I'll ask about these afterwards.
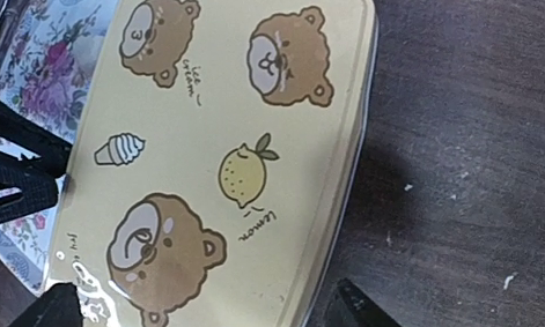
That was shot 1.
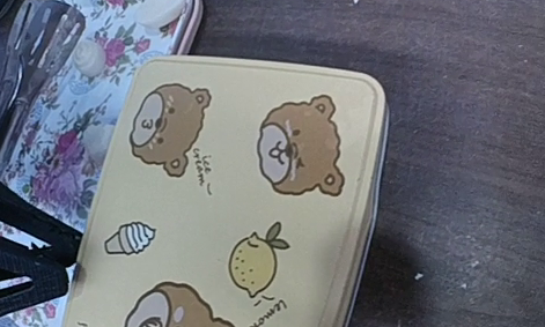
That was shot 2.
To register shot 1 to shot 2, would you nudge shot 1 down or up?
down
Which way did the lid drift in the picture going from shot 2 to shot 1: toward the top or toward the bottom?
toward the top
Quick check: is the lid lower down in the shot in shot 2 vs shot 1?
yes
